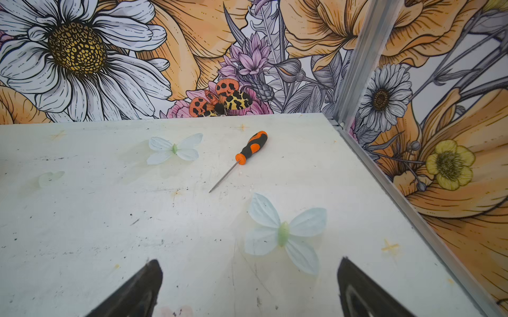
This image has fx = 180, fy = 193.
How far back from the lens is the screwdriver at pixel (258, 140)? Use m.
0.323
